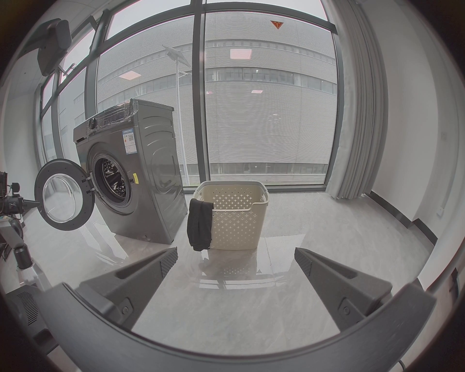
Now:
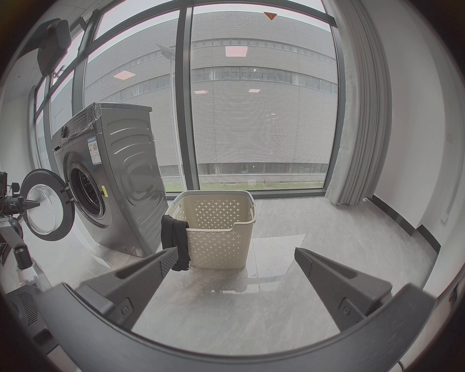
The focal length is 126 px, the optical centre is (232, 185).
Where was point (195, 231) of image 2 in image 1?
[219, 211]
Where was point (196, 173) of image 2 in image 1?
[208, 170]
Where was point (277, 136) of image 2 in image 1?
[282, 136]
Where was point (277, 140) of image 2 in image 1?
[282, 139]
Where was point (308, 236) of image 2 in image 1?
[311, 224]
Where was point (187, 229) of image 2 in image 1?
[212, 210]
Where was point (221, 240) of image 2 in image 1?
[241, 219]
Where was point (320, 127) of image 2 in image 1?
[321, 128]
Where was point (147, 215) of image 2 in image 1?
[169, 203]
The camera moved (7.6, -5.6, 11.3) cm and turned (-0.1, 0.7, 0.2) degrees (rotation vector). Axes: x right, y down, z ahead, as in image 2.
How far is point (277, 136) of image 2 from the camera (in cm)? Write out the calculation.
Same point in image 1: (282, 136)
Lens distortion: small
With the camera's turn undone = (282, 136) rotated by (0.1, -0.7, -0.2) degrees = (280, 136)
Shift in x = 280 - 277 = 3 px, too small to triangulate
Depth by eye ≈ 107.8 cm
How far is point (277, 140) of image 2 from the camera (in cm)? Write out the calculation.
Same point in image 1: (282, 139)
Lens distortion: small
With the camera's turn undone = (282, 139) rotated by (0.1, -0.7, -0.2) degrees = (280, 139)
Shift in x = 280 - 277 = 3 px, too small to triangulate
Depth by eye ≈ 109.5 cm
